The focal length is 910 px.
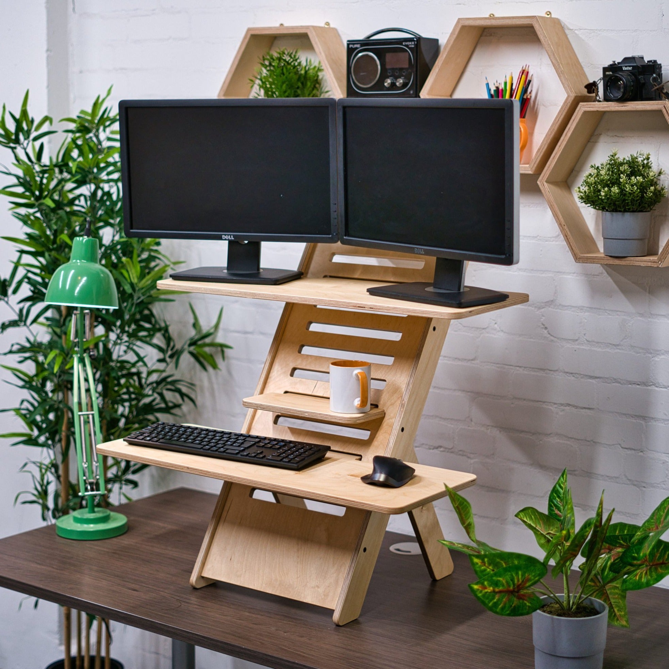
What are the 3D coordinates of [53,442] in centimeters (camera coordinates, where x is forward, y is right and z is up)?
(277, -86, -33)

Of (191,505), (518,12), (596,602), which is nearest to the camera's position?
(596,602)

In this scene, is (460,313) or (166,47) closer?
(460,313)

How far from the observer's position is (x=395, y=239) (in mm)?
1938

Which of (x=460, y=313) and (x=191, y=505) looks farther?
(x=191, y=505)

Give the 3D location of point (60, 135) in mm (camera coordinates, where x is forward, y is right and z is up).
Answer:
(2957, -892, 649)

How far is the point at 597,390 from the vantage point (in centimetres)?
215

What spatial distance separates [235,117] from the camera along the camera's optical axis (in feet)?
6.81

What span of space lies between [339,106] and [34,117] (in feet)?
4.59

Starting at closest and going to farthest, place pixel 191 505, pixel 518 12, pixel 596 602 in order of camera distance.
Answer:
pixel 596 602 → pixel 518 12 → pixel 191 505

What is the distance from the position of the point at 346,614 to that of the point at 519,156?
0.97m

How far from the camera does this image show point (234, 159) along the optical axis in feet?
6.89

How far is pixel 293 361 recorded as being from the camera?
7.02 ft

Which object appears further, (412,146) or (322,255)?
(322,255)

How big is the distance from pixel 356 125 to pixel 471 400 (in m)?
0.80

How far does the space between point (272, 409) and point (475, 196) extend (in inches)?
24.7

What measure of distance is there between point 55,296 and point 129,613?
29.8 inches

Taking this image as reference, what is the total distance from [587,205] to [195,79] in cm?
127

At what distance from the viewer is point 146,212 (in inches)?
86.7

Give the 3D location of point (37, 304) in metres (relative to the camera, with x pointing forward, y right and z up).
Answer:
(3.00, -0.98, 0.10)

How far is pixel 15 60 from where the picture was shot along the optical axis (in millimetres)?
2961

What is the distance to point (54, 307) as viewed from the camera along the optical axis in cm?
276

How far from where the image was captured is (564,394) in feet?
7.22
